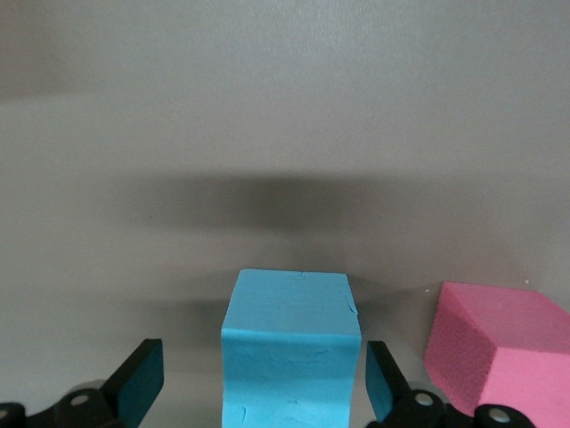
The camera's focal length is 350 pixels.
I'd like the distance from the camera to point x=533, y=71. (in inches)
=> 7 inches
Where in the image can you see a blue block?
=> x=292, y=348
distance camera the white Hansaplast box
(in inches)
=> No white Hansaplast box in this image
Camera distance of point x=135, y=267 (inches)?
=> 8 inches
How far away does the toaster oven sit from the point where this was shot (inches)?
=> Can't see any toaster oven
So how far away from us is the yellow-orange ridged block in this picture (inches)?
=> Not in this picture
